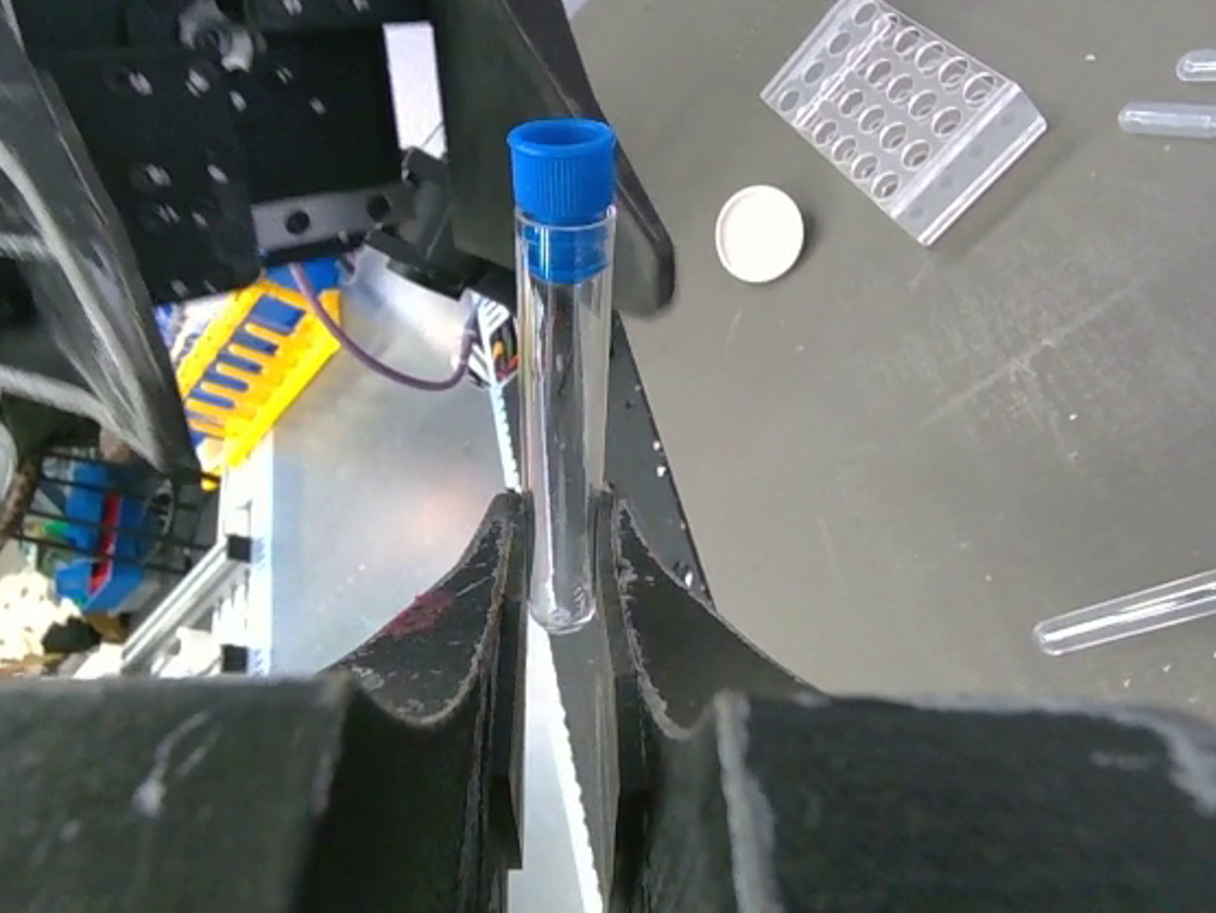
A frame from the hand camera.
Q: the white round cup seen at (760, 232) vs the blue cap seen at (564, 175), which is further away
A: The more distant is the white round cup.
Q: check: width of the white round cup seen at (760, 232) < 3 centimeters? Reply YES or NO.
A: NO.
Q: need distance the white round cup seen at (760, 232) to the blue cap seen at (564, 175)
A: It comes to 15.6 inches.
